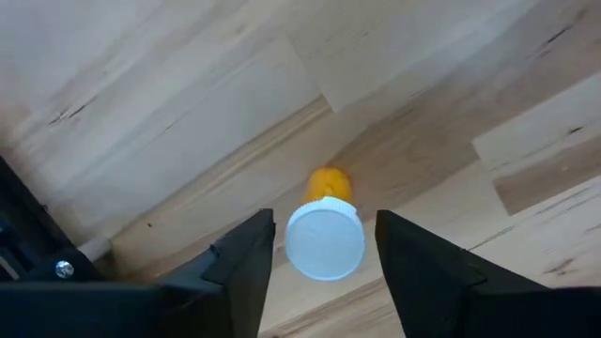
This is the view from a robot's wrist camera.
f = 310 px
The white cap at x=323, y=238 is approximately 2.5 centimeters in width.
